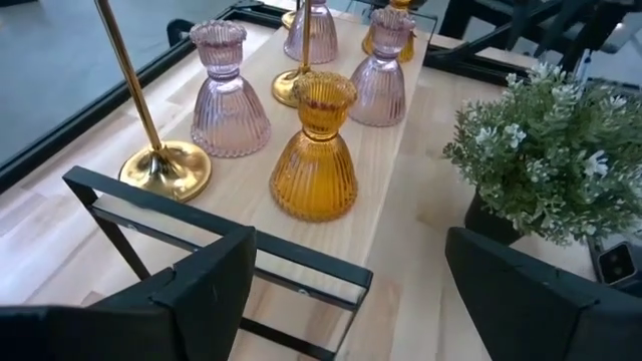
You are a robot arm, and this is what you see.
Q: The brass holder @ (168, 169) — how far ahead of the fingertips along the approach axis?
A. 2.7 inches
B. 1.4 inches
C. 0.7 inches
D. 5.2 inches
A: D
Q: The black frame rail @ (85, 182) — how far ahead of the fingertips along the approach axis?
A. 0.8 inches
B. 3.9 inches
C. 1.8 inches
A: B
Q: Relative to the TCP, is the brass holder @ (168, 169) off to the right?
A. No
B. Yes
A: A
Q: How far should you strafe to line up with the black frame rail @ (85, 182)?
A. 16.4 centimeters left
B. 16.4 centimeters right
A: A
